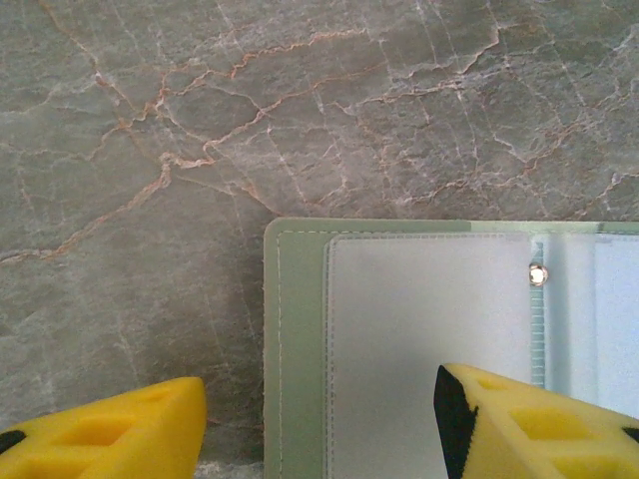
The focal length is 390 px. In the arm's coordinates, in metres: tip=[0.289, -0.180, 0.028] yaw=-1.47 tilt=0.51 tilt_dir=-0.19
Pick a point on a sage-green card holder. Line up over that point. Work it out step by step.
Sage-green card holder: pixel (375, 301)
Going straight down, the gripper lands at: (310, 366)
Gap right in the picture ≈ 0.019 m
Gap up in the picture ≈ 0.018 m
Picture right, in the arm's axes = (cos(yaw), sin(yaw)) = (cos(-1.47), sin(-1.47)) = (0.101, -0.995)
Picture up, in the arm's axes = (-sin(yaw), cos(yaw)) = (0.995, 0.101)
Move = gap right × picture right + gap up × picture up = 0.019 × (0.101, -0.995) + 0.018 × (0.995, 0.101) = (0.020, -0.017) m
Goal = tip + move = (0.289, -0.180) + (0.020, -0.017) = (0.309, -0.197) m
Length of the move = √(0.020² + (-0.017)²) = 0.026 m
Already lined up (within 0.02 m)? 0.026 ≥ 0.02, so no
